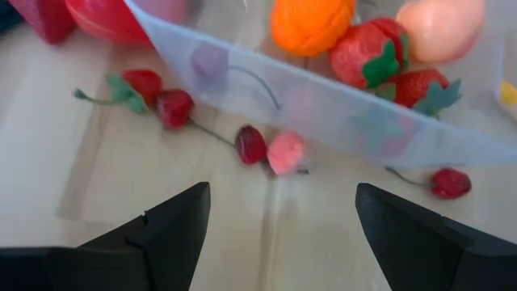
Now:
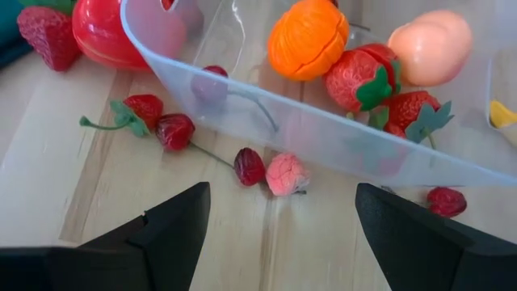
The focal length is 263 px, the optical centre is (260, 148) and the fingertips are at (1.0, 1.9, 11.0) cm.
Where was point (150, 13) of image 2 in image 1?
out of view
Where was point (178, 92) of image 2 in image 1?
[177, 64]
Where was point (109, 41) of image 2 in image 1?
[104, 11]
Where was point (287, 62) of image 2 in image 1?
[292, 35]
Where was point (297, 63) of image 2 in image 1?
[302, 36]
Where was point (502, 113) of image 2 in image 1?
[513, 93]
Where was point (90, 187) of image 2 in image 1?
[87, 163]
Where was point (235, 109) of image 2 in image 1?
[237, 86]
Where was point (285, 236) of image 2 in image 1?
[286, 216]
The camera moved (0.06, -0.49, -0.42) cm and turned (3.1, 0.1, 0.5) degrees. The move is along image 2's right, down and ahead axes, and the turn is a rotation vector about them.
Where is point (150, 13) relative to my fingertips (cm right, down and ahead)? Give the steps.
Match in image 1: out of view, so can't triangulate
Estimated depth ≈ 11.7 cm
Right of the camera = (x - centre x) · depth / focal length = (150 - 260) · 11.7 / 263 = -4.9 cm
Down from the camera = (y - centre y) · depth / focal length = (13 - 148) · 11.7 / 263 = -6.0 cm
Offset = (right, down, depth) - fingertips = (-4.9, -6.0, 11.7) - (1.0, 1.9, 11.0) = (-5.9, -7.9, 0.7) cm
If I closed now, would that point be between the fingertips? no
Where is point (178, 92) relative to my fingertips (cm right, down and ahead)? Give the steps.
Match in image 1: (177, 64)
Lens distortion: small
Without the rotation = (177, 64) rotated by (-3.1, -0.1, -0.5) degrees = (177, 80)
Parallax in y = 80 - 92 = -12 px
Pixels from centre = 80 - 148 = -68 px
Depth = (focal length · move down - pixels from centre · move ahead) / parallax = (263 · (-0.49) - (-68) · (-0.42)) / (-12) = (-128.87 - 28.56) / (-12) = -157.43 / (-12) = 13.1 cm
Right of the camera = (x - centre x) · depth / focal length = (178 - 260) · 13.1 / 263 = -4.1 cm
Down from the camera = (y - centre y) · depth / focal length = (92 - 148) · 13.1 / 263 = -2.8 cm
Offset = (right, down, depth) - fingertips = (-4.1, -2.8, 13.1) - (1.0, 1.9, 11.0) = (-5.1, -4.7, 2.1) cm
If I closed now, would that point be between the fingertips? no
